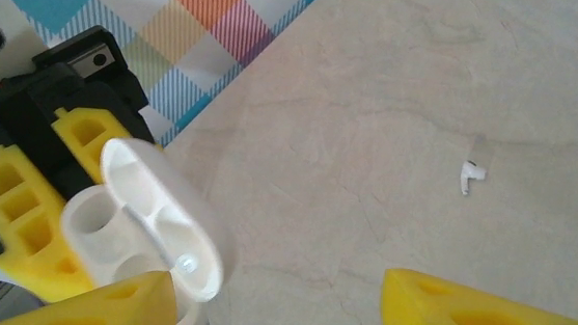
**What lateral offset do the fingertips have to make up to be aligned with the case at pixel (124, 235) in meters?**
left 0.048

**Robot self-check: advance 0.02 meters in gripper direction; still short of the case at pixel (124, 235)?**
Yes

